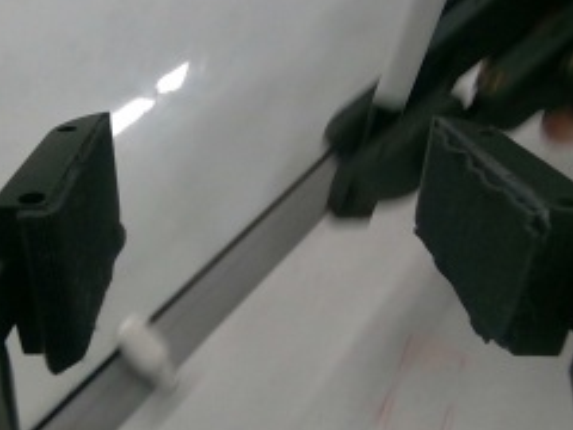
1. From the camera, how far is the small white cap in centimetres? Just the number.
19.6
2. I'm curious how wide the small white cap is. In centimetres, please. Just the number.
1.6
